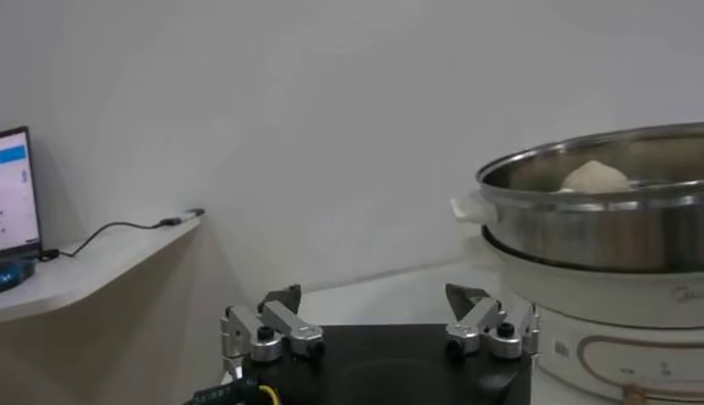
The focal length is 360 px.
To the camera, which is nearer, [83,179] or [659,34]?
[659,34]

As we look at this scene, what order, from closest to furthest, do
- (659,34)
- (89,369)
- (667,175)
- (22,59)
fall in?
(667,175) → (659,34) → (22,59) → (89,369)

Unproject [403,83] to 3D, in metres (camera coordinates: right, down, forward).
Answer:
(0.087, -0.225, 0.662)

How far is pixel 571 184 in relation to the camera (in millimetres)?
466

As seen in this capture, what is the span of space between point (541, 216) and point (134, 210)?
0.748 meters

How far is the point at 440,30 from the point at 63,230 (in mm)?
857

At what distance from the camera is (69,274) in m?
0.487

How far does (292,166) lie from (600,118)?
0.583 m

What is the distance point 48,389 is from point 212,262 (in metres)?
0.533

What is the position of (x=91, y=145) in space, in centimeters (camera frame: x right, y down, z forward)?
(-52.6, -12.0, 71.4)

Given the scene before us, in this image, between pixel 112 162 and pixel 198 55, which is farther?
pixel 112 162

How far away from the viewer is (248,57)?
664mm

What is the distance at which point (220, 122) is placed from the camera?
2.274 ft

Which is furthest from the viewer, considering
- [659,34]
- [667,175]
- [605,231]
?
[659,34]

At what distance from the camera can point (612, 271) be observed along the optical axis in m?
0.303

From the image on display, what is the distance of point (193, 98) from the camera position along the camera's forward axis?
0.685 m

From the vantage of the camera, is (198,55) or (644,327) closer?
(644,327)

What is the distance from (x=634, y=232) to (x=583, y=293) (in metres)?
0.074

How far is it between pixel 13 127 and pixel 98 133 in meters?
0.171

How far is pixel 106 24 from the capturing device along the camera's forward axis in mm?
662

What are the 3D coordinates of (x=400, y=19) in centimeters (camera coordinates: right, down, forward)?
(8.0, -33.0, 63.7)

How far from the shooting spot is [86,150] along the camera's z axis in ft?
2.350

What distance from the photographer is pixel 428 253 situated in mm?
737
